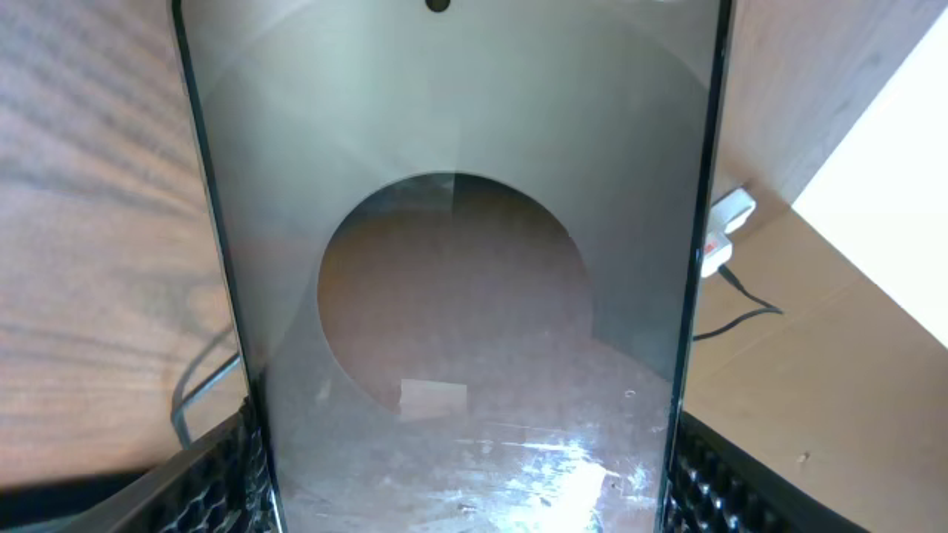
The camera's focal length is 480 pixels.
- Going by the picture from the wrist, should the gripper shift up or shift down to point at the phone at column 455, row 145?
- Up, in the camera frame.
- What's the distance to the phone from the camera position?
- The phone sits about 0.073 m away.
